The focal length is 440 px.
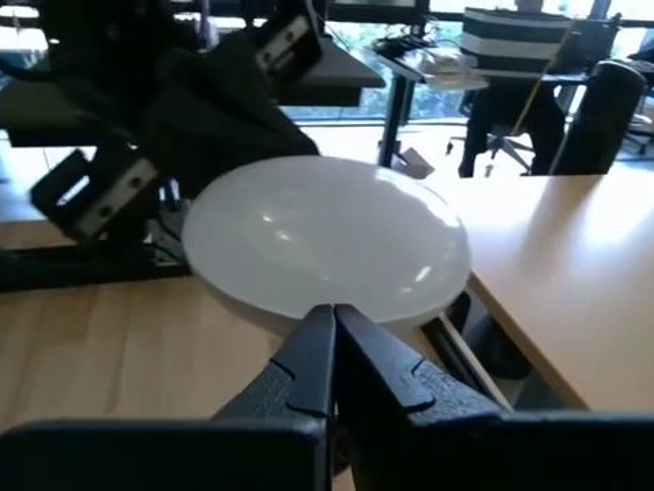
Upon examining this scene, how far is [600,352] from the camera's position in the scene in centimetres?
58.9

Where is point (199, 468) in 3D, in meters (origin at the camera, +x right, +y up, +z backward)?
(-0.010, -0.018, -0.035)

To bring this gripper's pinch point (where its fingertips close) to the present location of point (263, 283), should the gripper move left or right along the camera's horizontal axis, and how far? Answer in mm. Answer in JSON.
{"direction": "left", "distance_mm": 20}

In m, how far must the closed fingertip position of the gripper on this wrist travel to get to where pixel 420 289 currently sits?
0.036

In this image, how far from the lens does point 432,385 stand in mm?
66

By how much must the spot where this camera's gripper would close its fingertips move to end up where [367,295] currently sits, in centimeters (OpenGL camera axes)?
(0.9, 0.4, -2.0)

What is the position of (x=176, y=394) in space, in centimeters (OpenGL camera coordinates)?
(-15.6, -15.4, -44.4)

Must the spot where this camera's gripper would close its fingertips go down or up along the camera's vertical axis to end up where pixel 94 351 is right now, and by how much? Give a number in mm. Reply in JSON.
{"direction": "down", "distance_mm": 101}

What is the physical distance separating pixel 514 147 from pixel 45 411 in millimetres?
2850

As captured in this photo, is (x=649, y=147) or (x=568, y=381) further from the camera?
(x=649, y=147)

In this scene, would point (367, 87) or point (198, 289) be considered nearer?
point (198, 289)

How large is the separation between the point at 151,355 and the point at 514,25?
201.2 cm

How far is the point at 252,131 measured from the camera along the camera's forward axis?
0.194 metres

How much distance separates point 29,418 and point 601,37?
2.505 m

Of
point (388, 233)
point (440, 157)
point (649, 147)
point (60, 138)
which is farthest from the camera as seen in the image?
point (649, 147)

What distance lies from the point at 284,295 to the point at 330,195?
0.049 m

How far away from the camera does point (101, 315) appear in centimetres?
52.3

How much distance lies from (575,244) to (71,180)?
0.834 metres

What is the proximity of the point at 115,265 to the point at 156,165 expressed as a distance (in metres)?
0.058

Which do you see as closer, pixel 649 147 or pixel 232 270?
pixel 232 270

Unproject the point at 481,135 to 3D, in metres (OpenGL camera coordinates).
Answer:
(0.891, 0.638, -2.637)

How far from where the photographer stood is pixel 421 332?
0.560 metres

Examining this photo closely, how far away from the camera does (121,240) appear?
221 mm

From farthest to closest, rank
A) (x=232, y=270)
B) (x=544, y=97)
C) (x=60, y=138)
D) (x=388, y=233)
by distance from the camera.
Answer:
(x=544, y=97) → (x=60, y=138) → (x=388, y=233) → (x=232, y=270)

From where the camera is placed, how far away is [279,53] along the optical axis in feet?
0.809

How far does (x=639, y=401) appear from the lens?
527mm

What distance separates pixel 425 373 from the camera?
7.0 centimetres
